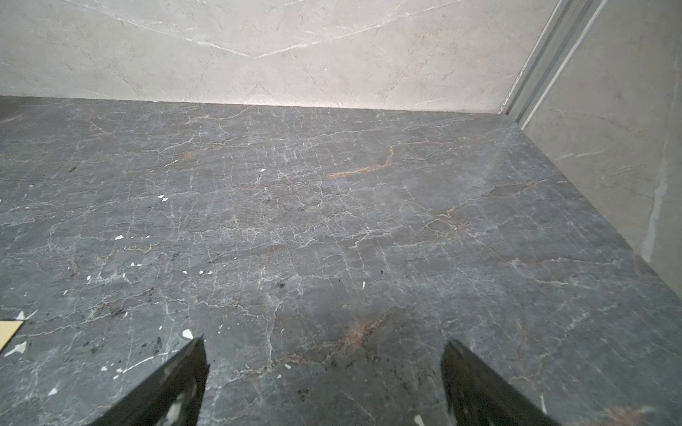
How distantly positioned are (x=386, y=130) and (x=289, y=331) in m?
0.291

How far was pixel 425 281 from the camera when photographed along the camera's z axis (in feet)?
0.657

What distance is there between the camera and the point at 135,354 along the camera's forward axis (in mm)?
162

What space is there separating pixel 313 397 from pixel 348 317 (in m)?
0.053

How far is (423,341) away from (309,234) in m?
0.124

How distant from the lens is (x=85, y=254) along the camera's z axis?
0.693ft

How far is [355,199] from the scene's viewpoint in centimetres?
26.1

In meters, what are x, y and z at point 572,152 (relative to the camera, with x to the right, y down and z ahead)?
(0.349, -0.081, 0.337)

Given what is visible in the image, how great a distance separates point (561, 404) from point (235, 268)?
241 mm

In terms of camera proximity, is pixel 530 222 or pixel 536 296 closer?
pixel 536 296

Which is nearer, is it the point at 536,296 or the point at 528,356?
the point at 528,356

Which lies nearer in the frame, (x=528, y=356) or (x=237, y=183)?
(x=528, y=356)

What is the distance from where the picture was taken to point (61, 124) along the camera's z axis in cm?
34.9

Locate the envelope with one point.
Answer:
[7, 330]

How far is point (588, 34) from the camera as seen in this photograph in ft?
1.056

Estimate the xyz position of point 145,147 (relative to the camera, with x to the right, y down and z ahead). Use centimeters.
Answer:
(-23.9, -8.2, 31.6)

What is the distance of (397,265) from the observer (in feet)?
0.690

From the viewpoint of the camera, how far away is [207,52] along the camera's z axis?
377mm
